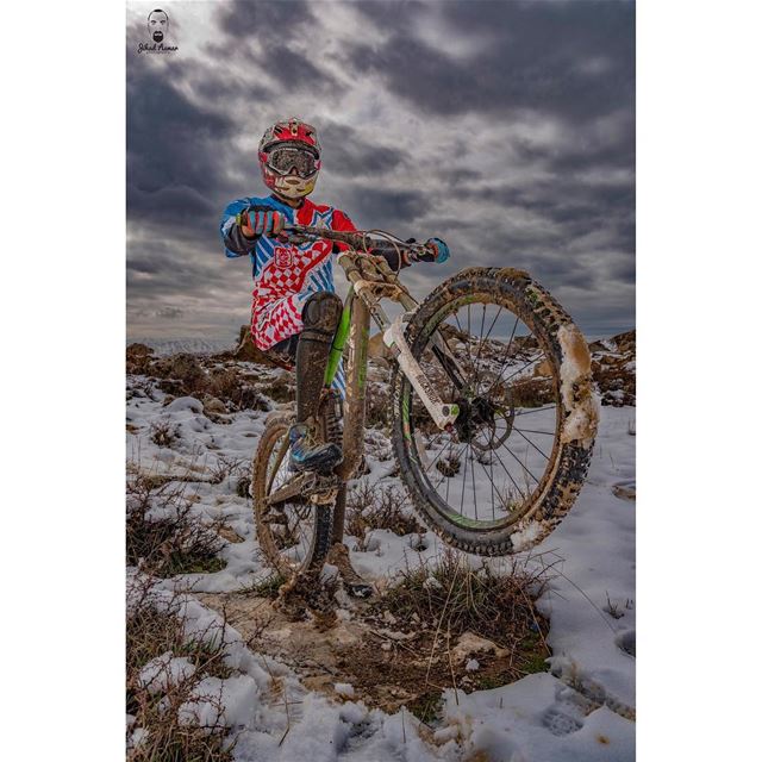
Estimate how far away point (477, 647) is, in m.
2.072
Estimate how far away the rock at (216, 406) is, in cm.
608.6
